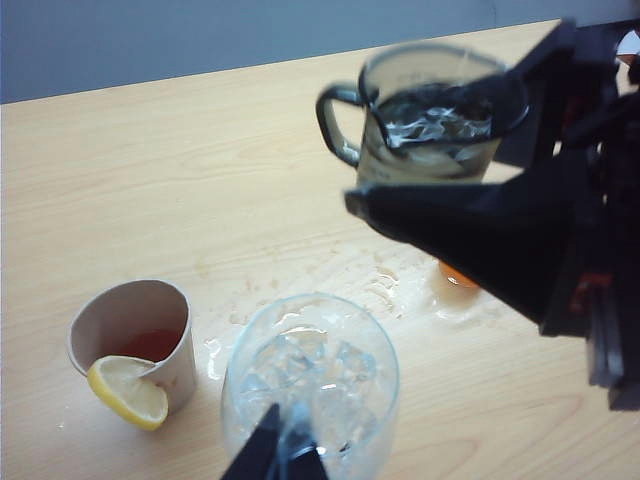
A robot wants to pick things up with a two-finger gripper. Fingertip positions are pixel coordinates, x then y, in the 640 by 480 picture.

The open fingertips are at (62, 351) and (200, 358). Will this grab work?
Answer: Yes

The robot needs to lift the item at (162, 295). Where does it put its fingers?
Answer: [[65, 340], [196, 364]]

